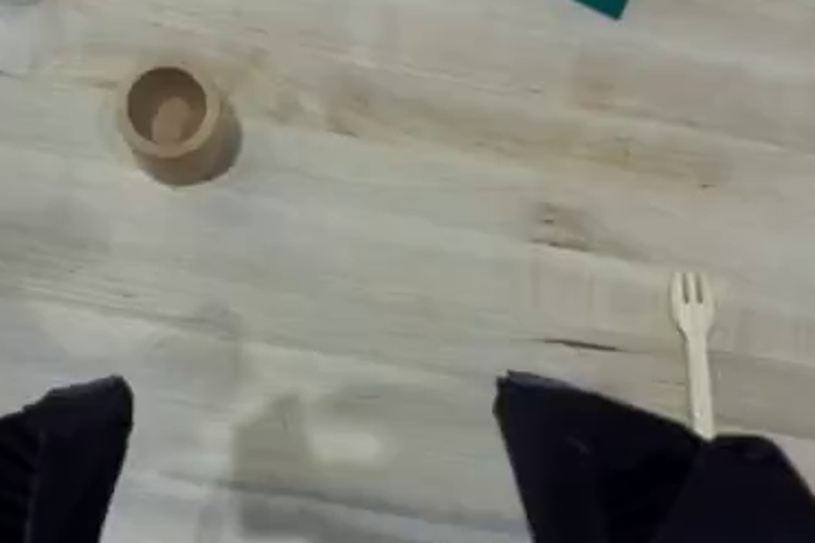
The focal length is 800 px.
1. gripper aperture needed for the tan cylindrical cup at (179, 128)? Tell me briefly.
About 5.6cm.
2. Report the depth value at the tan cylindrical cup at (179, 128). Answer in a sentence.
That's 46.9cm.
